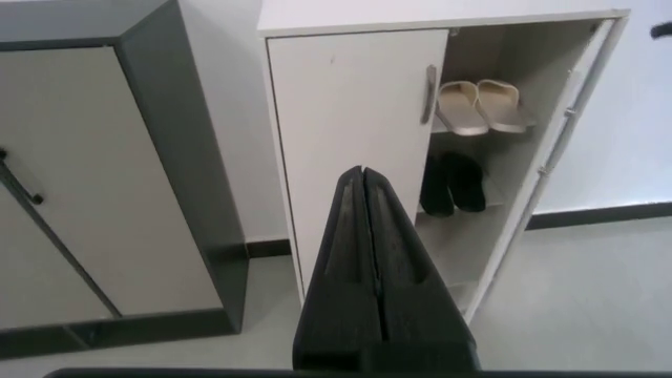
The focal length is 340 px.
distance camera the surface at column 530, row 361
Approx. 90 centimetres.
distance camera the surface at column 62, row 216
Approx. 63 centimetres.
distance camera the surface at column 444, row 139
Approx. 93 centimetres.
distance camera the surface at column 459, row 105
Approx. 72 centimetres.
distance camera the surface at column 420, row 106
Approx. 56 centimetres.
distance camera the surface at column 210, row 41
Approx. 73 centimetres.
